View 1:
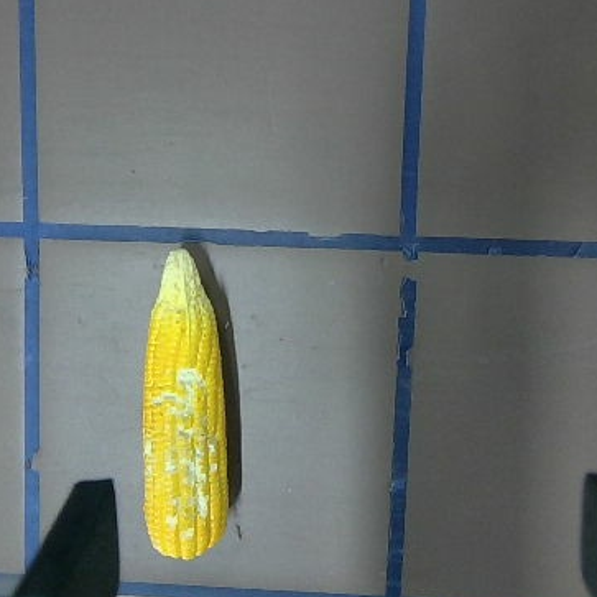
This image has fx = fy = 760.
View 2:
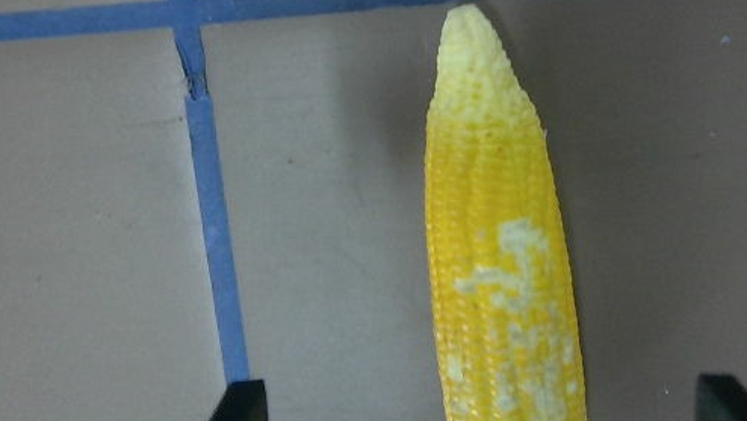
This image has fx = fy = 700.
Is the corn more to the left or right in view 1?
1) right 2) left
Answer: 2)
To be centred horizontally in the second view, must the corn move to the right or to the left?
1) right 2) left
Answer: 2)
